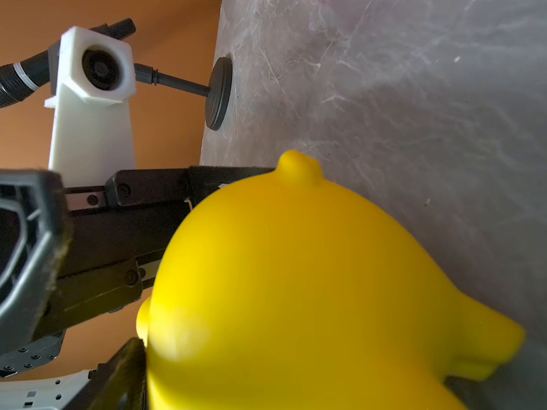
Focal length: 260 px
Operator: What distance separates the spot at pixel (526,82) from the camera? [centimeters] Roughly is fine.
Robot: Around 9cm
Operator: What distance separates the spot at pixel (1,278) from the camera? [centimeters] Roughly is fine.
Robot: Around 6cm
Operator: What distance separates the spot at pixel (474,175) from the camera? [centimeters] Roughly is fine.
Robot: Around 10cm
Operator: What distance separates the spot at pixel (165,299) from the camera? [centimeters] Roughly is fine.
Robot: Around 8cm
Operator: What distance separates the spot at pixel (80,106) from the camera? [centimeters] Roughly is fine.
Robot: Around 13cm
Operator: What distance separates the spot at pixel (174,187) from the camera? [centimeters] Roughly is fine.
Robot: Around 17cm
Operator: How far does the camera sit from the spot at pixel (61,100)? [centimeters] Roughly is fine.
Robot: Around 13cm
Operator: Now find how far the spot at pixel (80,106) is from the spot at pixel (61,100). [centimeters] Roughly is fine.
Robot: Around 1cm
